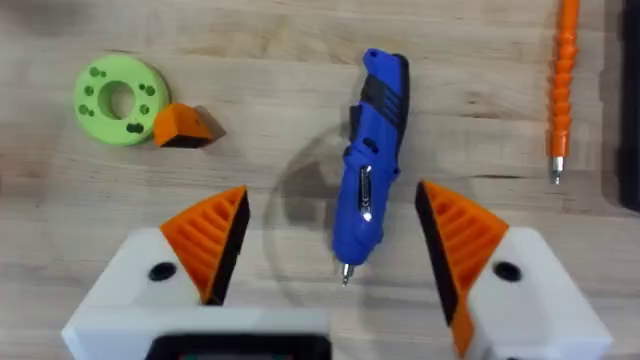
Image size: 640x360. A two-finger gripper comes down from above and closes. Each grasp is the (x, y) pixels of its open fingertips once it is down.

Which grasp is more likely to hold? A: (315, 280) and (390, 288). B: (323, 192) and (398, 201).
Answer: B

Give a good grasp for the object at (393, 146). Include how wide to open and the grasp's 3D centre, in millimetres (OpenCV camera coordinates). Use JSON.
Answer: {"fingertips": [[330, 167], [407, 178]], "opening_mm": 78, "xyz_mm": [45, -2, 366]}

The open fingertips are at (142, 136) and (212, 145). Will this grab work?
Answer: Yes

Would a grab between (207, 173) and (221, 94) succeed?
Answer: No

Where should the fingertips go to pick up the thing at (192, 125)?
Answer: [[148, 90], [202, 163]]

